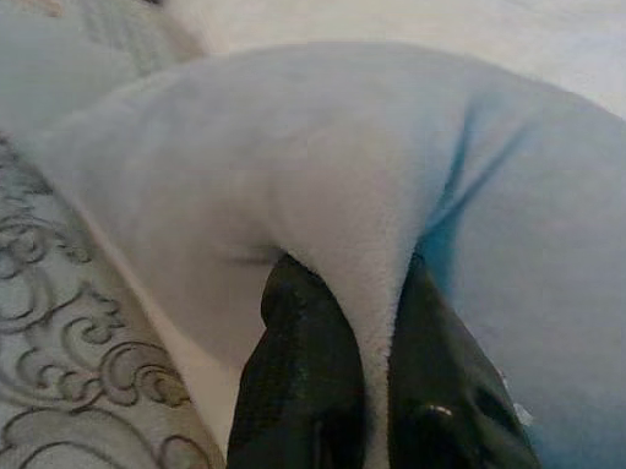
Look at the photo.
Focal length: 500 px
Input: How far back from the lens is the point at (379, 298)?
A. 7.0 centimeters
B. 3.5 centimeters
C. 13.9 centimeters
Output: A
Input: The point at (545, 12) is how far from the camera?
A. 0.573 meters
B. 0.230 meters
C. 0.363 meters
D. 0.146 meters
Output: C
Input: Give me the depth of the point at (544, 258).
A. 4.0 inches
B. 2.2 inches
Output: A
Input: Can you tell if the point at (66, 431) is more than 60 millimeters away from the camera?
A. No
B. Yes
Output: B
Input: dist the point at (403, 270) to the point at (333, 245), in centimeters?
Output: 1.1 centimeters
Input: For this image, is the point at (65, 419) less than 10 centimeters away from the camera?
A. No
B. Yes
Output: A
